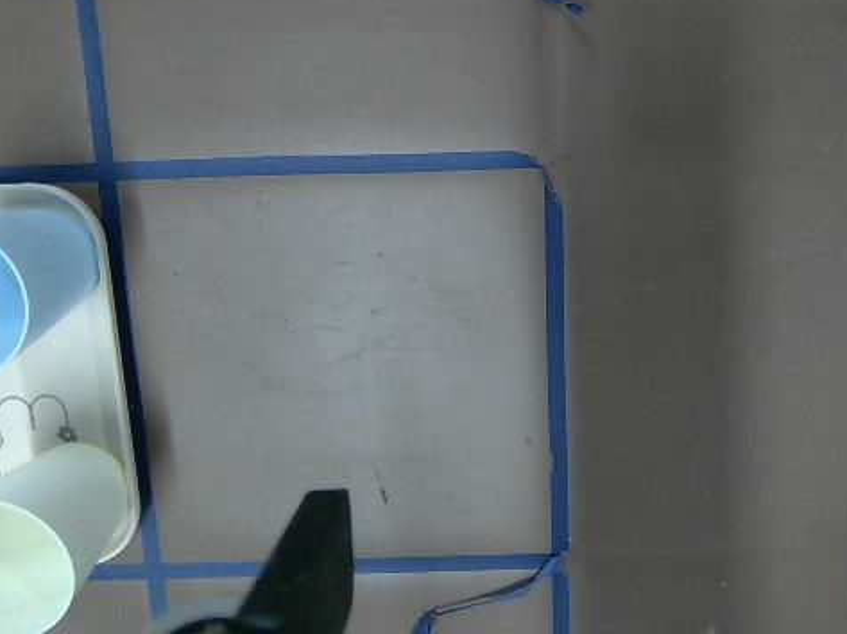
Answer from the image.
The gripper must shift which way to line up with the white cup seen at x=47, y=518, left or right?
left
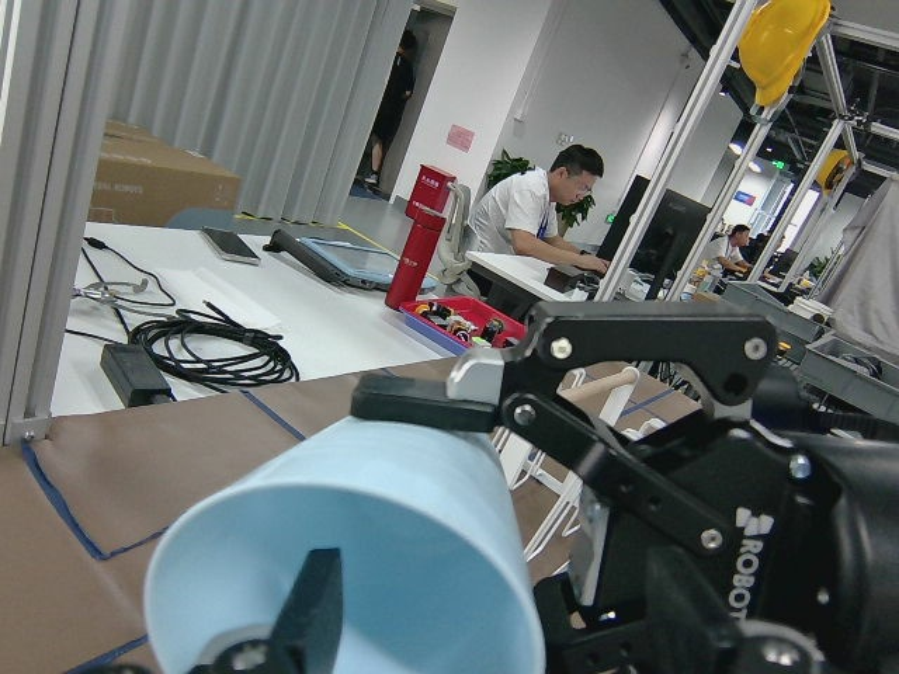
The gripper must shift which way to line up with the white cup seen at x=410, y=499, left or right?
left
